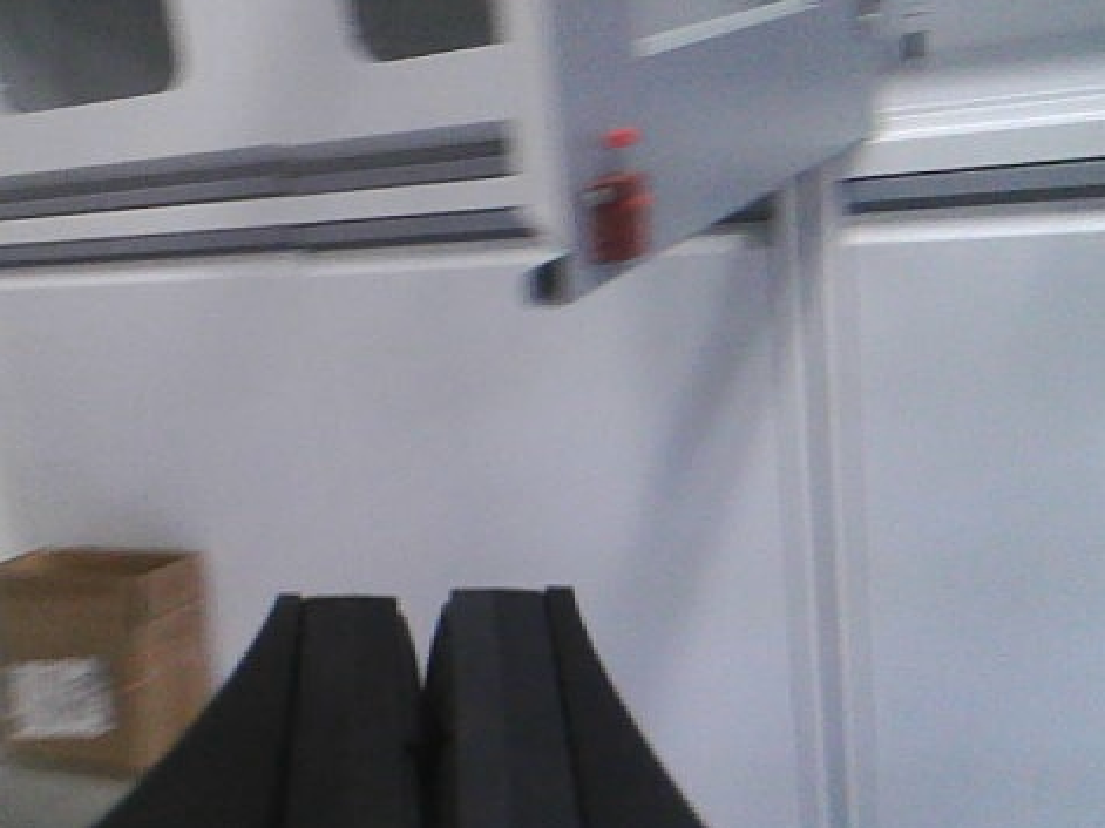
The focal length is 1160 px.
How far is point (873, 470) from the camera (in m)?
0.912
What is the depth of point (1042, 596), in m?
0.883
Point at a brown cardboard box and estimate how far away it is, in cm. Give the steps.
Pixel: (102, 662)
Edge pixels: (89, 549), (106, 771)
Apparent size = √((106 - 89)² + (771 - 549)²) = 223 px
Actual size ≈ 24.6 cm
Distance = focal length × actual size / apparent size = 1160 × 24.6 / 223 = 128.0 cm
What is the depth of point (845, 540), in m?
0.942
